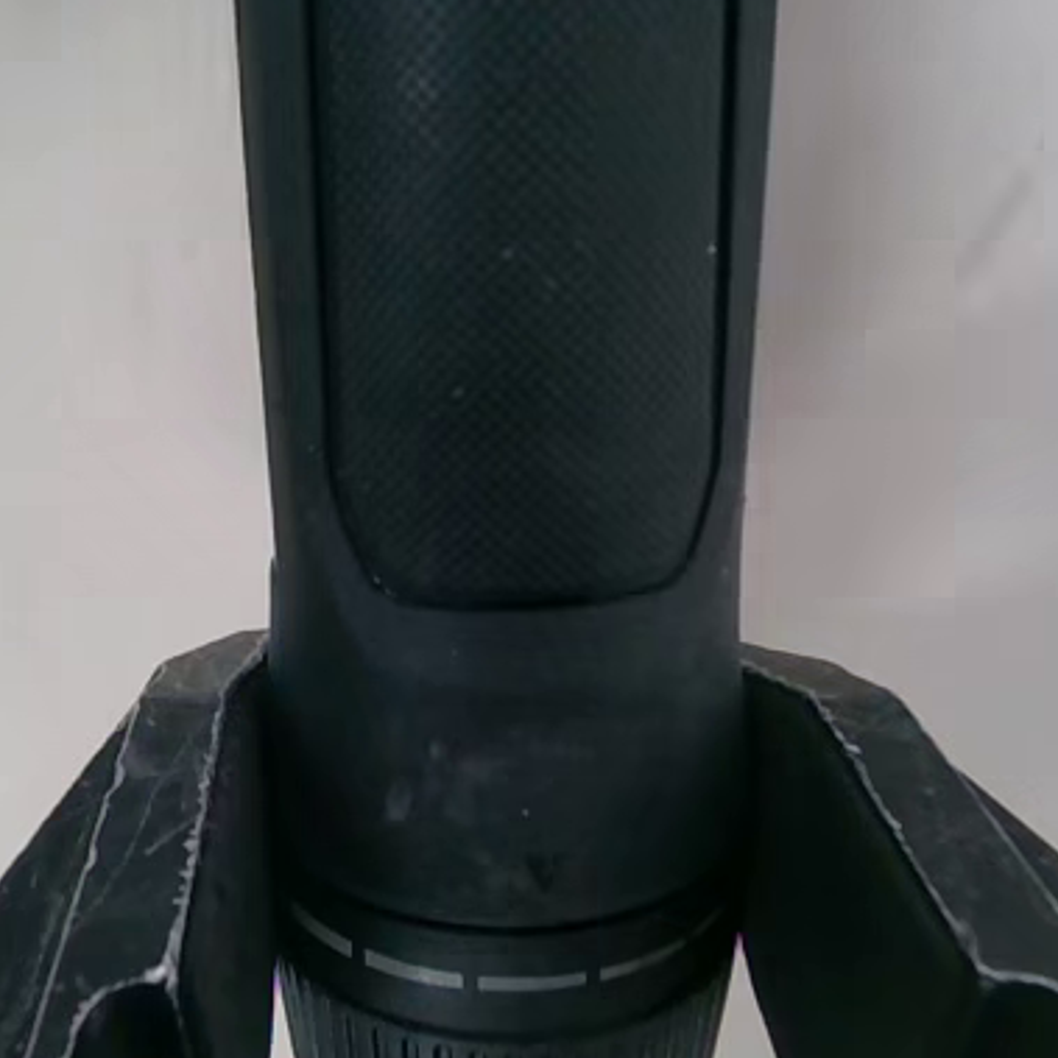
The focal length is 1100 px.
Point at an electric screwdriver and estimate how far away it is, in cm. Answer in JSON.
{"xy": [509, 79], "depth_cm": 5.9}
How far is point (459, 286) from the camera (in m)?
0.062
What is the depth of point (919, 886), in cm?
6.1
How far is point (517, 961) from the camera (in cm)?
7.3
